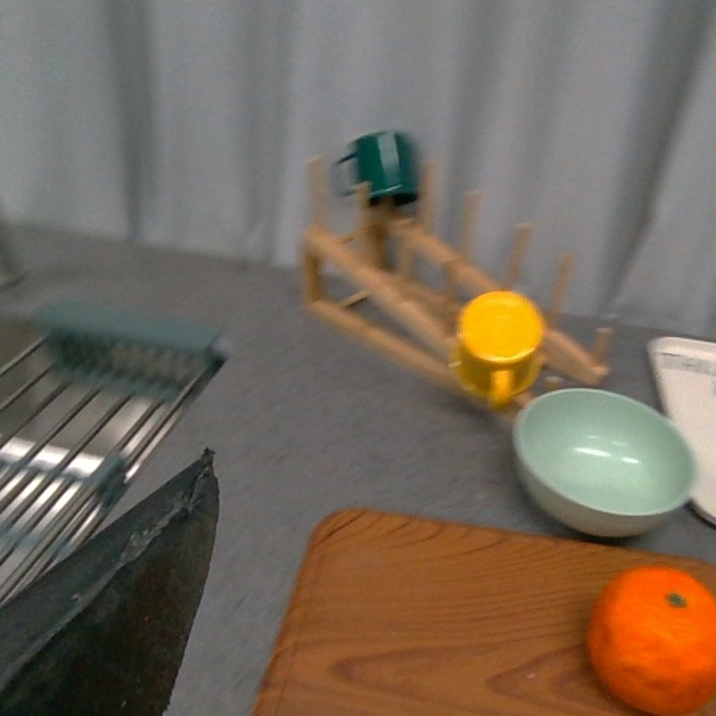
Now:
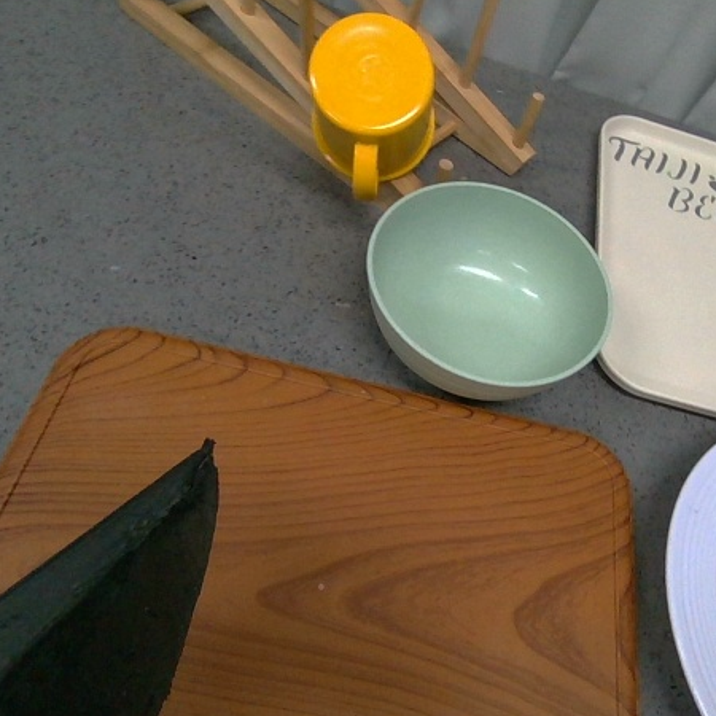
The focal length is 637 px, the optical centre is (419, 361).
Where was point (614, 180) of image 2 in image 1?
[671, 382]
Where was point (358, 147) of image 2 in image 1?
[496, 373]
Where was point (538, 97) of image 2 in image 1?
[607, 331]
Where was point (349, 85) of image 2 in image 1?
[488, 334]
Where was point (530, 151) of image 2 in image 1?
[606, 368]
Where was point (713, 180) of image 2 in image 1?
out of view
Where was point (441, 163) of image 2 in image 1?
[548, 379]
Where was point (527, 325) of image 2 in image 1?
[634, 485]
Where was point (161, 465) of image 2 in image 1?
[399, 596]
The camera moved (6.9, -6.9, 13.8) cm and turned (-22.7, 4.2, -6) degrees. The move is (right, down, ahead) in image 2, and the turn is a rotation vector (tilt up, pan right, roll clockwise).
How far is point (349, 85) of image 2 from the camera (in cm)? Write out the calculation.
In image 1: (488, 334)
Lens distortion: small
Without the rotation = (488, 334) rotated by (22.7, -4.2, 6) degrees = (462, 70)
Shift in x = 462 − 349 = 113 px
Pixels from centre = 462 − 419 = 43 px
Depth = (focal length × move right − pixels from centre × move ahead) ÷ shift = (637 × 6.9 − 43 × 13.8) ÷ 113 = (4395.3 − 593.4) ÷ 113 = 3801.9 ÷ 113 = 33.6 cm
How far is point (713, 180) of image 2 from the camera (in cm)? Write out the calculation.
In image 1: out of view, so can't triangulate
Depth ≈ 53.5 cm
